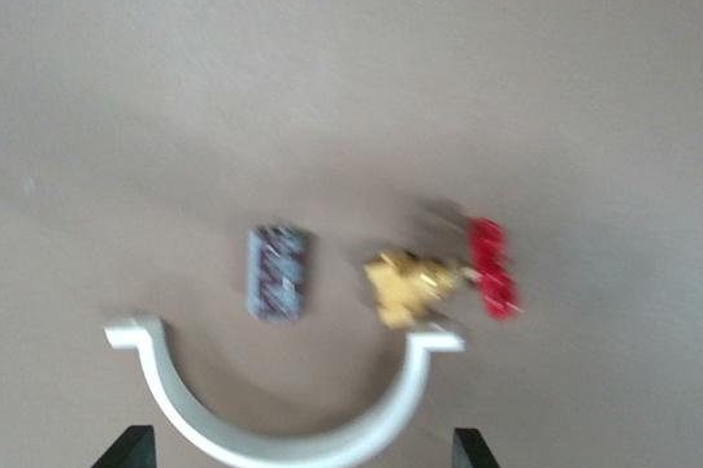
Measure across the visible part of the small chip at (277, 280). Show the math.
True size ≈ 5.1 cm
Edges: (276, 320), (279, 225)
Size in pixels = sqrt((279 - 276)^2 + (320 - 225)^2) = 95 px
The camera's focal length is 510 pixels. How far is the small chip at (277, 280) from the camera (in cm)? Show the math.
Depth = focal length * true size / size in pixels = 510 * 5.1 / 95 = 27.4 cm
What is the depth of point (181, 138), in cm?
27.7
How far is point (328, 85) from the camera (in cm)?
26.4
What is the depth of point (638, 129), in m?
0.255
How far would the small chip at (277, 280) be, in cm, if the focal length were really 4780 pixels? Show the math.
Depth = focal length * true size / size in pixels = 4780 * 5.1 / 95 = 256.6 cm
